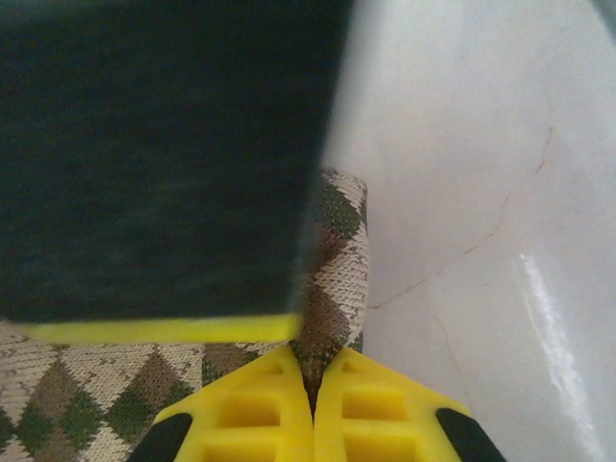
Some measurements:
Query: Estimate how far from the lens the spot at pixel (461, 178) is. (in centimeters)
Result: about 14.2 cm
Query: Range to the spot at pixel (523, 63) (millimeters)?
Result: about 161 mm
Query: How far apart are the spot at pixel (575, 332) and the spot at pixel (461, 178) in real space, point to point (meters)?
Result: about 0.063 m
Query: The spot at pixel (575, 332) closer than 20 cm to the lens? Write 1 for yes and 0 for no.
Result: 1
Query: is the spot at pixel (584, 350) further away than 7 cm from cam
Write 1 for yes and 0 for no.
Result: 1
